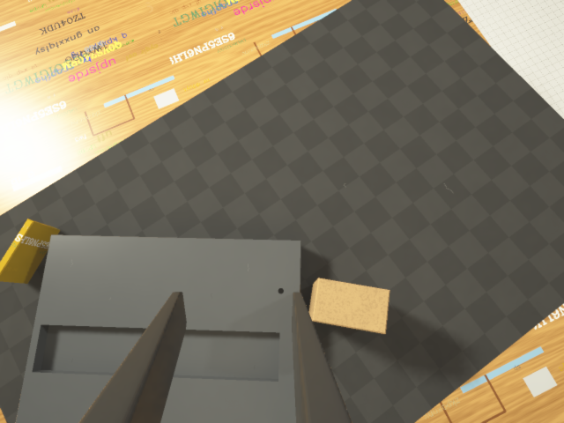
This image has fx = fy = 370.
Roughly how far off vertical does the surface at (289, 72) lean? 90 degrees
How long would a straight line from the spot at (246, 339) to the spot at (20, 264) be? 0.204 m
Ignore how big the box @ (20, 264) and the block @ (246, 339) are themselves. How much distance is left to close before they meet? 0.012 m
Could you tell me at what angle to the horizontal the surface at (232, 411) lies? 0 degrees
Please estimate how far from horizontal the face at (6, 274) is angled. 89 degrees
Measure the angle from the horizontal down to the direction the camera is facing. 75 degrees
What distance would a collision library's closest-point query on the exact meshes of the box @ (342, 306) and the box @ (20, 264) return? 0.240 m
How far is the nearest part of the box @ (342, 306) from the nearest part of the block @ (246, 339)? 0.007 m
